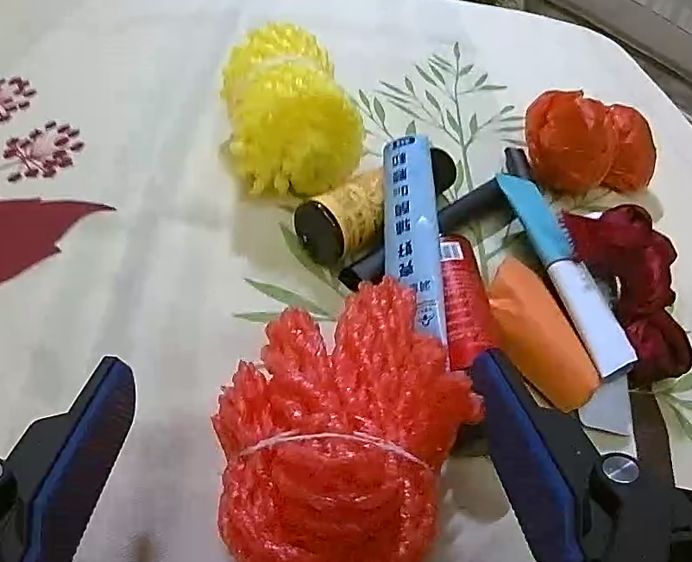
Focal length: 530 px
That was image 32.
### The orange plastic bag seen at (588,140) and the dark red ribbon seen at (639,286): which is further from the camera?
The orange plastic bag.

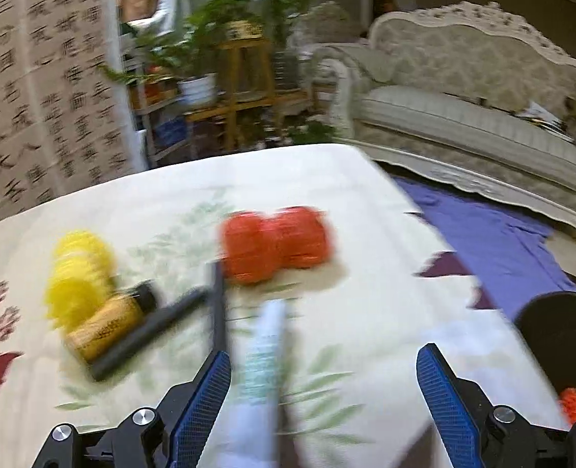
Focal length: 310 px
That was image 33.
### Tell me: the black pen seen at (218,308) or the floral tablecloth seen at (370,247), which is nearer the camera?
The black pen.

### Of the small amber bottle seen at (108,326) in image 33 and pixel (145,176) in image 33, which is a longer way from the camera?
Pixel (145,176) in image 33.

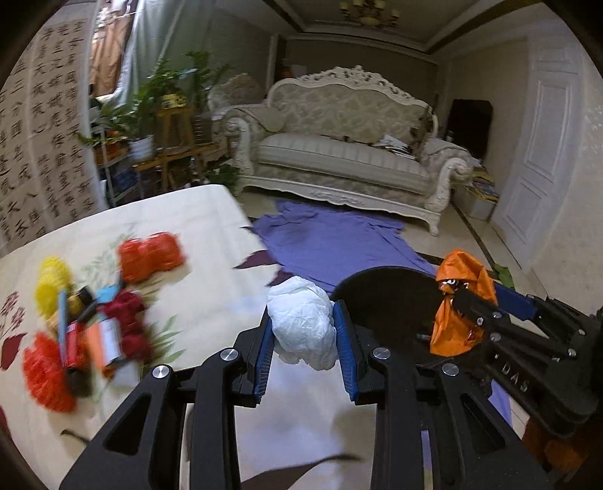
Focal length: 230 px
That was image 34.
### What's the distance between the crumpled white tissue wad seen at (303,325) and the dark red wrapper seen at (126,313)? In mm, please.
148mm.

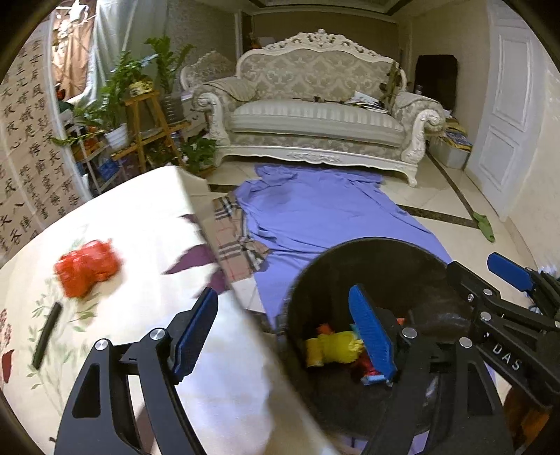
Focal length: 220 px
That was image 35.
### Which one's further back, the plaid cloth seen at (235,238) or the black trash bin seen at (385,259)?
The plaid cloth.

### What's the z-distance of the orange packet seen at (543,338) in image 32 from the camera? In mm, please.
162mm.

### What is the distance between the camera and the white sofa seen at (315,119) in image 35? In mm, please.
1262mm.

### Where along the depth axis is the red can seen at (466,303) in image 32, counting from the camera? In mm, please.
158mm.

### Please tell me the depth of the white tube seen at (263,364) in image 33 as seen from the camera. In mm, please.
148mm.

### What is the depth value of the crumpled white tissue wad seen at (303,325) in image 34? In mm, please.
101mm.

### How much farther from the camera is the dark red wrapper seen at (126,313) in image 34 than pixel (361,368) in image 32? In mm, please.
29mm.

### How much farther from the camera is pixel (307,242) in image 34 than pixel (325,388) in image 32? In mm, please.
1229mm.

